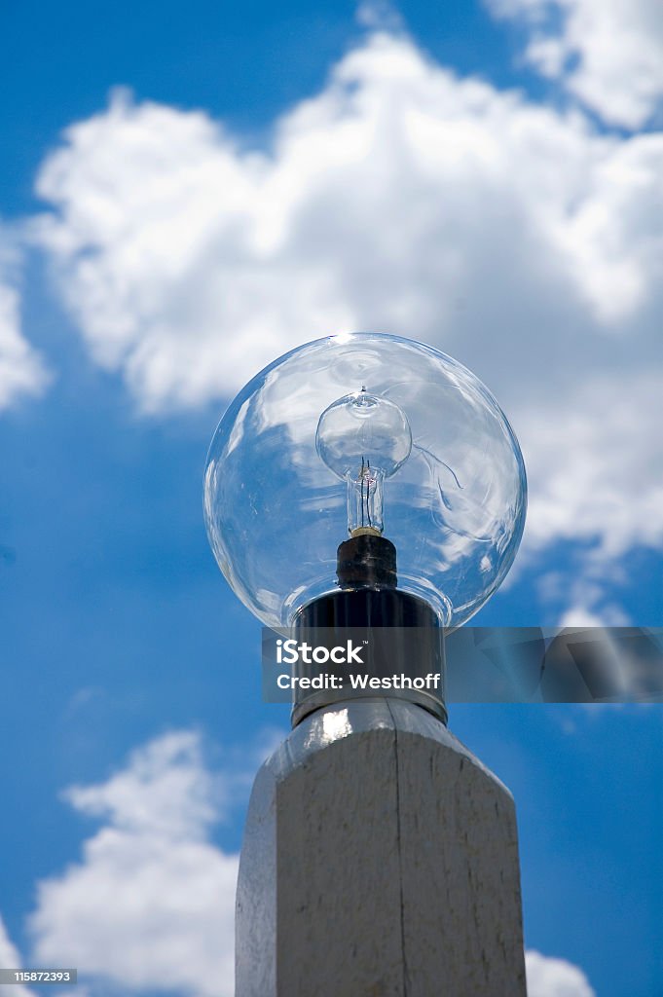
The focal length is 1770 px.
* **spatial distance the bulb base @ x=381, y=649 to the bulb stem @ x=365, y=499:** 12cm
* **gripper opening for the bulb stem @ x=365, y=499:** 2cm
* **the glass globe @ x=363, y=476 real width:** 21cm
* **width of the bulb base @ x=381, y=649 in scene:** 9cm
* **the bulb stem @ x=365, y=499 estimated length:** 5cm
